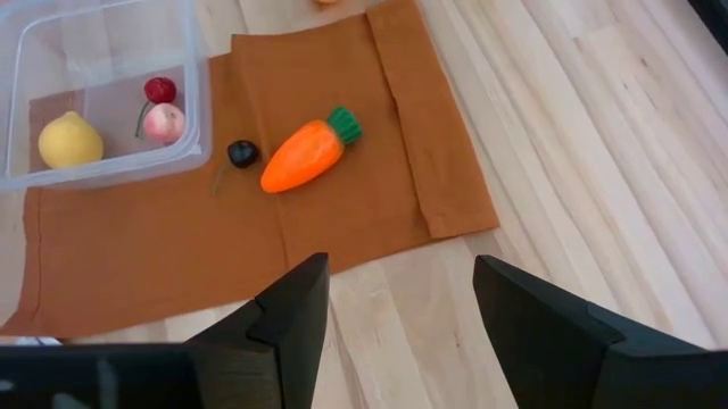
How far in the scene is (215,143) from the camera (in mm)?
332

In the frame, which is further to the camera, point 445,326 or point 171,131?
point 171,131

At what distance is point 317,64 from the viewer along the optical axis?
34.4 centimetres

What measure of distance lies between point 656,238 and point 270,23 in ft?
1.283

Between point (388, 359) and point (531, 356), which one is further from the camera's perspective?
point (388, 359)

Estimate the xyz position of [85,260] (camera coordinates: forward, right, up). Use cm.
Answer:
(31.5, -23.7, -4.6)

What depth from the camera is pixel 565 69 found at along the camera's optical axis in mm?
328

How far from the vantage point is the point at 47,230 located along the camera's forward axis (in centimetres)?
32.6

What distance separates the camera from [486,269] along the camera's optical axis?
0.100m

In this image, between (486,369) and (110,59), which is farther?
(110,59)

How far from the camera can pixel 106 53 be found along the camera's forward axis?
14.59 inches

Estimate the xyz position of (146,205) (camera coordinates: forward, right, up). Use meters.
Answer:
(0.323, -0.189, 0.002)

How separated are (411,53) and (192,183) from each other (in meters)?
0.228

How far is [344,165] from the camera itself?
317 millimetres

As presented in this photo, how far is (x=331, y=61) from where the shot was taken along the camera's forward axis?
0.344 m

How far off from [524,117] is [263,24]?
0.872 feet

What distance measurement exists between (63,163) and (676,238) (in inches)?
19.13

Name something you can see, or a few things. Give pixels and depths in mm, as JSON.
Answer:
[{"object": "yellow lemon", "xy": [72, 140], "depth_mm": 292}]
